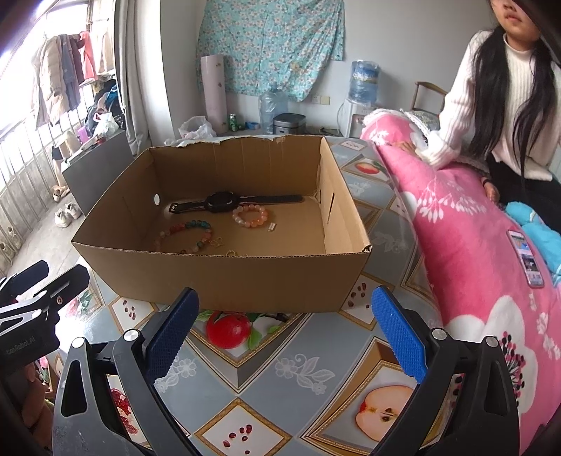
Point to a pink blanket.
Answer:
[456,225]

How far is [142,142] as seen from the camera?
4.774 ft

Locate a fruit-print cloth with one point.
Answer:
[305,365]

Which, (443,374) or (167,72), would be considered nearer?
(443,374)

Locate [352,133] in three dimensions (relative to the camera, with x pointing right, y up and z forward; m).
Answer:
(0.595, 0.886, 1.753)

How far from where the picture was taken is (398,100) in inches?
62.64

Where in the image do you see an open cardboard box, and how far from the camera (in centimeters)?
(224, 281), 17.1 centimeters

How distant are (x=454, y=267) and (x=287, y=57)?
2.015m

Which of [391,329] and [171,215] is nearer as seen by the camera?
[391,329]

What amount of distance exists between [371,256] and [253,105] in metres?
2.042

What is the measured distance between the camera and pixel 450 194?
353 millimetres

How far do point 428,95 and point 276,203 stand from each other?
86.48 inches

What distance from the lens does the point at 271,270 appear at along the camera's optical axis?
159 millimetres

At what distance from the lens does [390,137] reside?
1.992ft

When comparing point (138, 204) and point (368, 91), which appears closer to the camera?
point (138, 204)

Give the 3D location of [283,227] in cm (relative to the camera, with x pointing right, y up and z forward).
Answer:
(-0.5, 0.6, 32.2)

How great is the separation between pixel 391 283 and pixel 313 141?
0.754 feet

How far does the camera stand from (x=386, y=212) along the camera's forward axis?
341 mm

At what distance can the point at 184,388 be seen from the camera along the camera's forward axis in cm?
15.8

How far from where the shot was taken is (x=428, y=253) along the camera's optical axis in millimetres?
313

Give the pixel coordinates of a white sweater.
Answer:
(516, 100)
